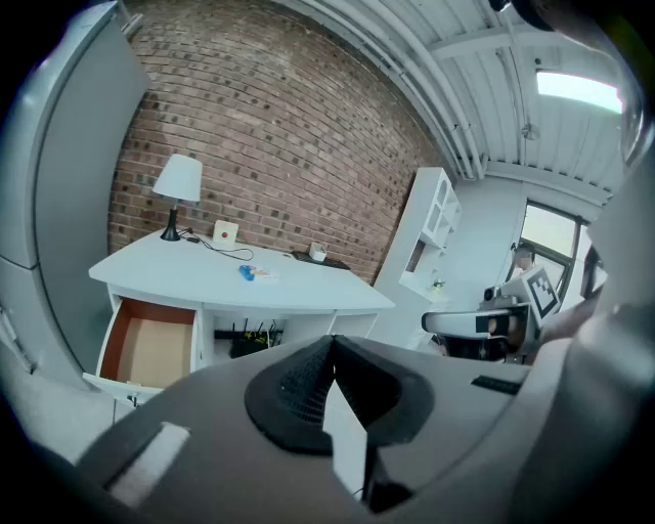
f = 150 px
Between the spot at x=311, y=232 and the packet at x=257, y=273, the more distant from the lens is the spot at x=311, y=232.
In the real scene, the spot at x=409, y=201 and the packet at x=257, y=273 are separated by 1.50 m, point to point.
In this image, the depth of the spot at x=456, y=156 is roughly 1.50 m.
